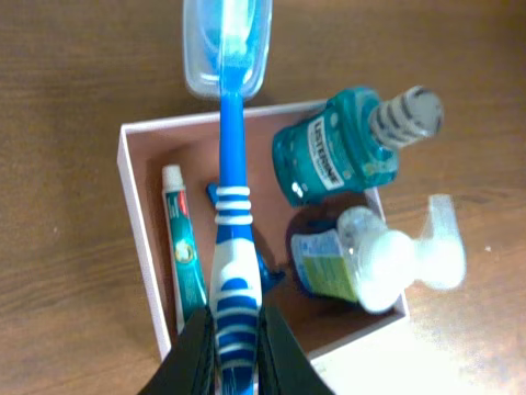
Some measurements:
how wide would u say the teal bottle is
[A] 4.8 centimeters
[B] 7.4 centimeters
[B]
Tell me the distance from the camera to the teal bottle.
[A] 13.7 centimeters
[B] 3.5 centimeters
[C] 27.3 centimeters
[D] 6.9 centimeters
[C]
